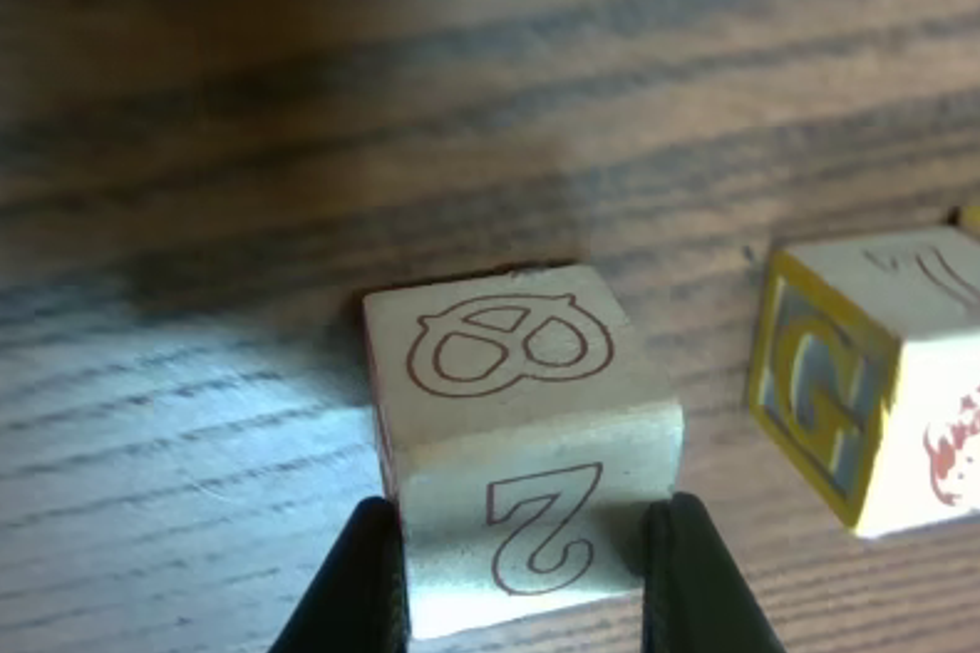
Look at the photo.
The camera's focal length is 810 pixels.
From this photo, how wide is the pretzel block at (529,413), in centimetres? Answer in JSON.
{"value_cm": 3.0}
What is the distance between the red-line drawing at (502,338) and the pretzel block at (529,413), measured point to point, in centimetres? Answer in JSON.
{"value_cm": 1.3}
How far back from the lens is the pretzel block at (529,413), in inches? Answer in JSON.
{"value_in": 3.2}
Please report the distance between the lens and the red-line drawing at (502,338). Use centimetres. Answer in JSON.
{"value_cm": 9.3}
